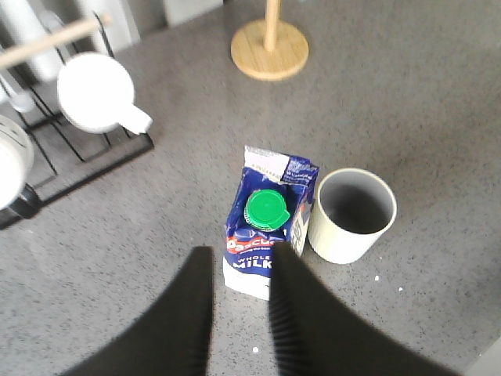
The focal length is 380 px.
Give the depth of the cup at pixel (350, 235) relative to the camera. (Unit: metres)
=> 0.398
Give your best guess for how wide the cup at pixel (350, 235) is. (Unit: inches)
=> 3.2
